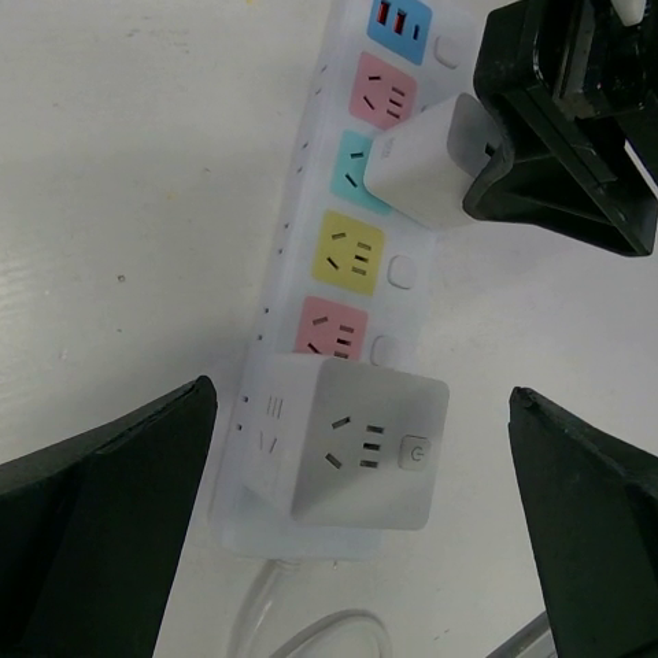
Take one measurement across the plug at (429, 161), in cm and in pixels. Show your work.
Actual size: about 6.1 cm
Opposite edges: (405, 214), (462, 94)
Size in pixels = sqrt((462 - 405)^2 + (214 - 94)^2) = 133 px
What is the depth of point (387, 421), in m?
0.201
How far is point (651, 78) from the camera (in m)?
0.110
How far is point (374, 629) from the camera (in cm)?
29.8
